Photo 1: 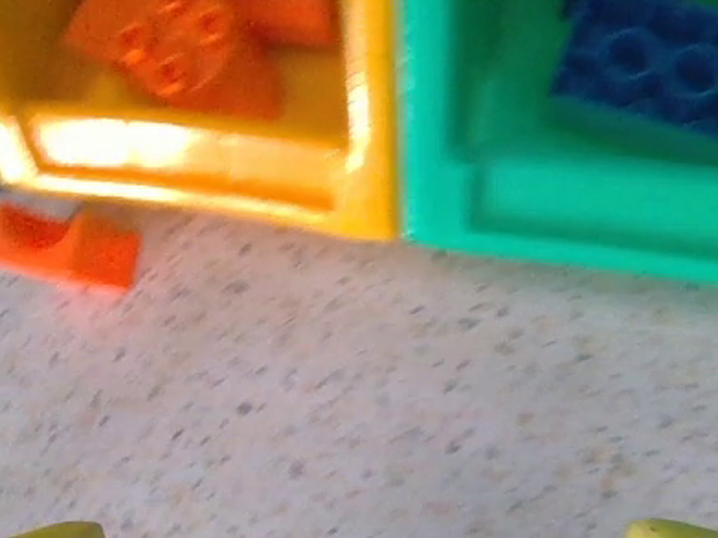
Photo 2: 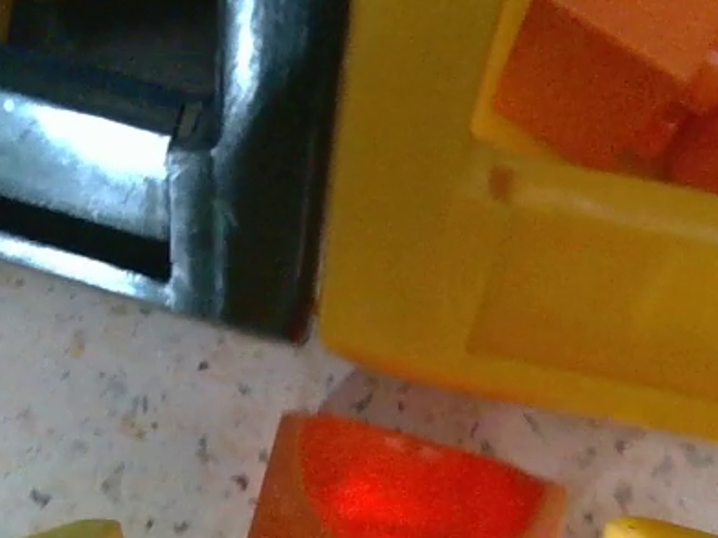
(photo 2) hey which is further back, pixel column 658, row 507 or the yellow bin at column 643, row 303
pixel column 658, row 507

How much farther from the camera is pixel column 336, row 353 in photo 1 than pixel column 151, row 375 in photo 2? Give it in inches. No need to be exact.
4

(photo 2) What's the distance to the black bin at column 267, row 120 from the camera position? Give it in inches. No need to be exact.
2

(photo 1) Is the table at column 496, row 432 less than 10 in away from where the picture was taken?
Yes.

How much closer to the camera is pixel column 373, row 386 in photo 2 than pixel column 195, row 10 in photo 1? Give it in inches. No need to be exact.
3

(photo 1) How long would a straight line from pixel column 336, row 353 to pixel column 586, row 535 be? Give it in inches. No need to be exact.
3

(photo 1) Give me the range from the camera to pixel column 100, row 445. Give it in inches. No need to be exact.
9

